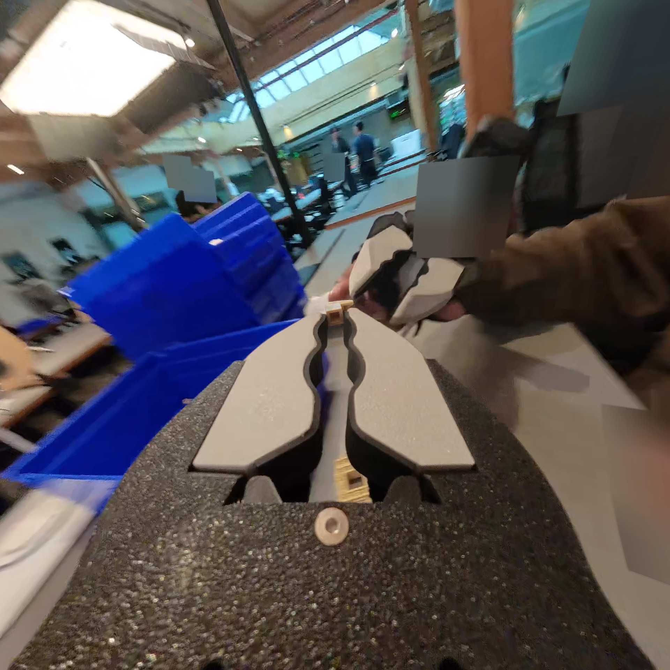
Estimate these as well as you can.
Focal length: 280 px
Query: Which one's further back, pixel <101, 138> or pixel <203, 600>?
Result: pixel <101, 138>
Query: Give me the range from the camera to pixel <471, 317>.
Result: 410 millimetres
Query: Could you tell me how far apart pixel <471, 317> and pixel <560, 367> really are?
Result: 139 millimetres
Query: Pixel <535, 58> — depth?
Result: 3224 millimetres
